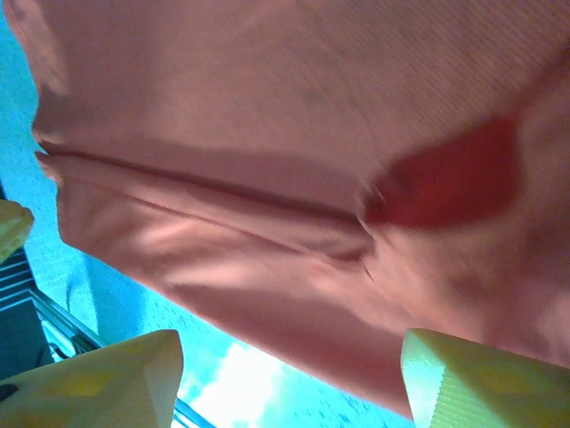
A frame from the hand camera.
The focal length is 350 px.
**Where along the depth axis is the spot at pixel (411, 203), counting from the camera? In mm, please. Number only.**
138

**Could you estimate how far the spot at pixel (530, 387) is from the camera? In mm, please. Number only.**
65

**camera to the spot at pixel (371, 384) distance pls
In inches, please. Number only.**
7.1

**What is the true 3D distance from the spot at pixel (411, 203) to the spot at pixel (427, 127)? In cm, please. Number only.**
3.0

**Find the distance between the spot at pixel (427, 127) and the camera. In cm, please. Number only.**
12.7

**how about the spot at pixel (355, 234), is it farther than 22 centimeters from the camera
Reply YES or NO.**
NO

